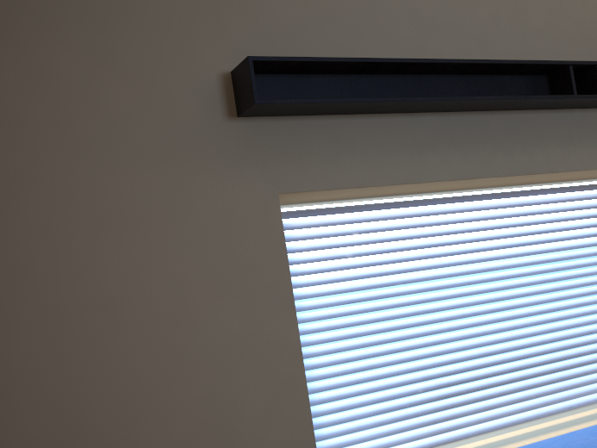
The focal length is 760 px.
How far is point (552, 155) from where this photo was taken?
4.35 m

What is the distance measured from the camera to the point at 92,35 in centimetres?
327

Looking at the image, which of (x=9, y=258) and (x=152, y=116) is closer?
(x=9, y=258)

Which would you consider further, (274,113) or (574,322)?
(574,322)

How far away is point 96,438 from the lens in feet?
9.88

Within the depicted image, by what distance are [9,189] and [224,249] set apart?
0.92 metres

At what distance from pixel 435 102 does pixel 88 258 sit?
6.02 feet

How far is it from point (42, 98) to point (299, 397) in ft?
5.54

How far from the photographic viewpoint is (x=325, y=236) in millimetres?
4013

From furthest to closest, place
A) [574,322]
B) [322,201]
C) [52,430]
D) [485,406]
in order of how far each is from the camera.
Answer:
1. [574,322]
2. [485,406]
3. [322,201]
4. [52,430]

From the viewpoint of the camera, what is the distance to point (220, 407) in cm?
326

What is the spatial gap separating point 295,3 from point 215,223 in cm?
118

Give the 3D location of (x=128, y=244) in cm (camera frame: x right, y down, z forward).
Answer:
(-71, 9, 320)

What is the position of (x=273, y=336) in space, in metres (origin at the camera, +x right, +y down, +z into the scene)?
(-0.11, 0.51, 3.42)

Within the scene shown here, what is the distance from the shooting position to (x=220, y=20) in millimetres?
3557

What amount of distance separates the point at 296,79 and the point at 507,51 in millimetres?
1388

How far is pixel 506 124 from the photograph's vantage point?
4.23 meters

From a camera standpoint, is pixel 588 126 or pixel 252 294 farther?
pixel 588 126

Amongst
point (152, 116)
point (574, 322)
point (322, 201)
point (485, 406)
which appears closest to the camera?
point (152, 116)

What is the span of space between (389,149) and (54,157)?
1.63m

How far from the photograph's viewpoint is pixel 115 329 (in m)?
3.11

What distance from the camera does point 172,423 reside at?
315 cm

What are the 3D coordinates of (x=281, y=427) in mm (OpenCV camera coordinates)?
(-77, 907, 3363)
